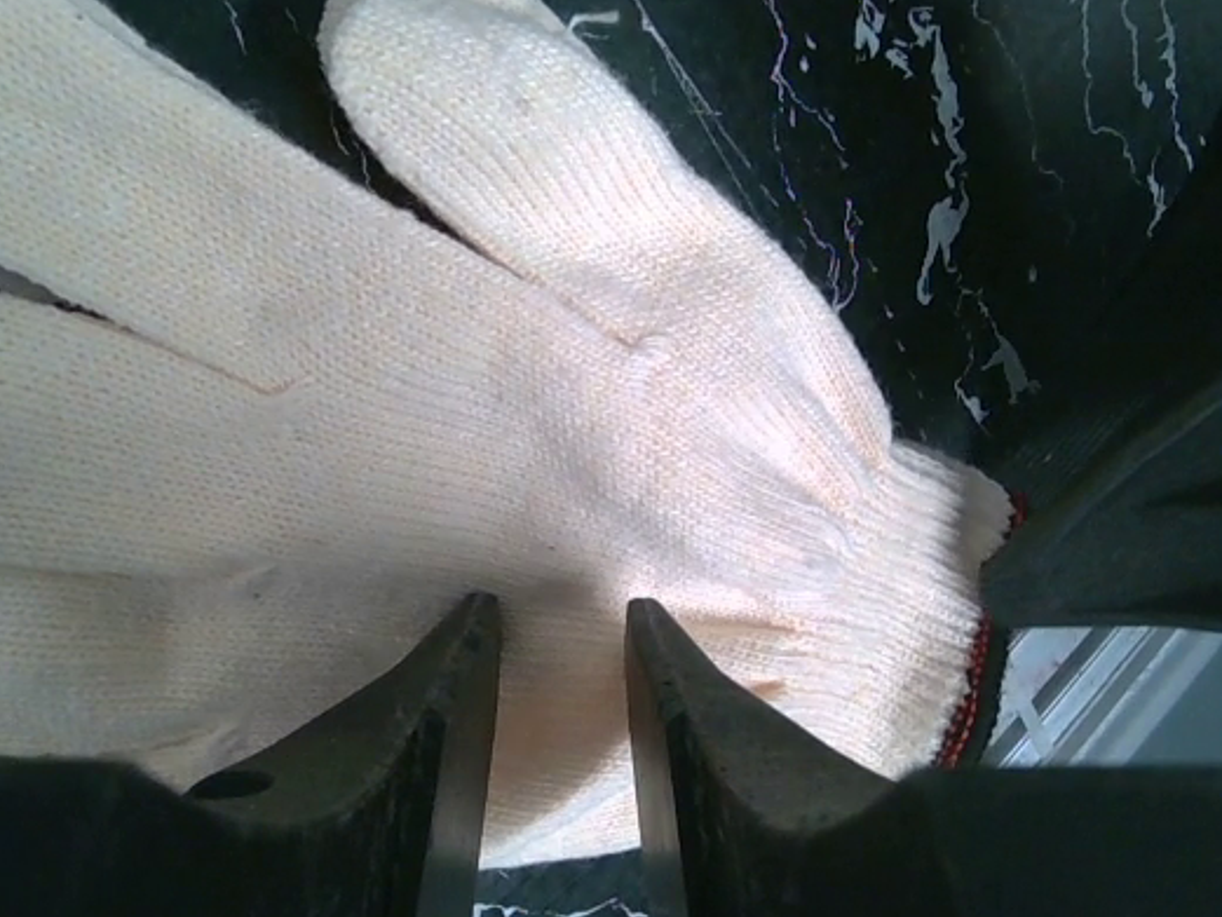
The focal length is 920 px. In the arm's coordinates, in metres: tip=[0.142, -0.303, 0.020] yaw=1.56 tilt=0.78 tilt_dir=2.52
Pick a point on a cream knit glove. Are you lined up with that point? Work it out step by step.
Cream knit glove: pixel (141, 538)
Spot straight below the gripper: (559, 615)
Offset right in the picture ≈ -0.059 m
Offset up in the picture ≈ 0.020 m
Picture right, in the arm's axes = (cos(yaw), sin(yaw)) = (cos(1.56), sin(1.56)) = (0.011, 1.000)
Picture up, in the arm's axes = (-sin(yaw), cos(yaw)) = (-1.000, 0.011)
Move = offset right · picture right + offset up · picture up = -0.059 · (0.011, 1.000) + 0.020 · (-1.000, 0.011) = (-0.021, -0.059) m
New position = tip + move = (0.142, -0.303) + (-0.021, -0.059) = (0.121, -0.362) m
Distance to move = √((-0.021)² + (-0.059)²) = 0.063 m
Lined up (within 0.02 m)? 0.063 ≥ 0.02, so no
